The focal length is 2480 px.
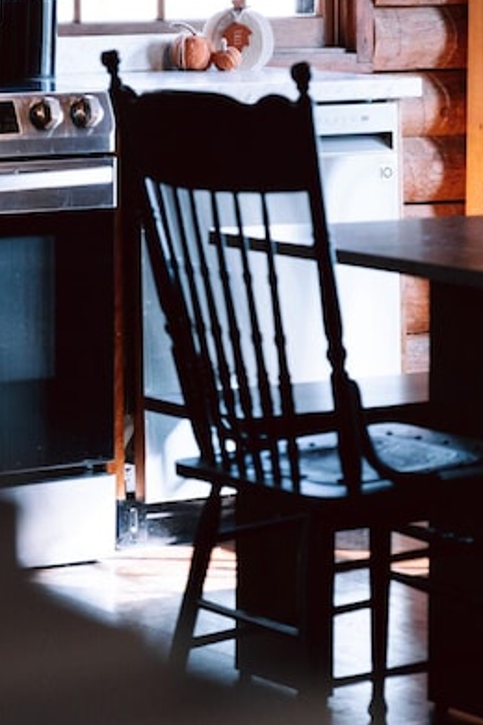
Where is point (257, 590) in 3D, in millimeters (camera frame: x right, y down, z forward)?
(30, 420, 4640)

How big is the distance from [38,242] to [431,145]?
5.11ft

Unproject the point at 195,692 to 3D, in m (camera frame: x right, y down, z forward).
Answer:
(-0.08, 0.61, 4.65)

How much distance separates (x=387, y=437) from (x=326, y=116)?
1.91 meters

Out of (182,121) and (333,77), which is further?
(333,77)

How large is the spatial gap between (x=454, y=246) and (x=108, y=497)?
173cm

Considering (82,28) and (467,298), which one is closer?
(467,298)

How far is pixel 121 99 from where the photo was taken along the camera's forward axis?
164 inches

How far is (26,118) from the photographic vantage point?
5.52 metres

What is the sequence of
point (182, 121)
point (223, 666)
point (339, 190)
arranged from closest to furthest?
1. point (182, 121)
2. point (223, 666)
3. point (339, 190)

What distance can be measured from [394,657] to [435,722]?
0.41m

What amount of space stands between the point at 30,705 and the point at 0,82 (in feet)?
5.63

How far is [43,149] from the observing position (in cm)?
553

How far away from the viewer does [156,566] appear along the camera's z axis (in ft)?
18.7

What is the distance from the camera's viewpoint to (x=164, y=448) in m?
5.90

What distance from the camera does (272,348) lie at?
577cm

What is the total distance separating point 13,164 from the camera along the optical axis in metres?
5.48

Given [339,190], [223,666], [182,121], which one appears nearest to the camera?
[182,121]

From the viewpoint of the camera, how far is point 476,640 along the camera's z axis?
443cm

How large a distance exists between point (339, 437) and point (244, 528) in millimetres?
489

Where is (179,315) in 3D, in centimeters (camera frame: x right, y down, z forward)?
(-11, -8, 423)

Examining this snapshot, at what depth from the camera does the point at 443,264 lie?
4.00 metres

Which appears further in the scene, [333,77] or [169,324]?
[333,77]
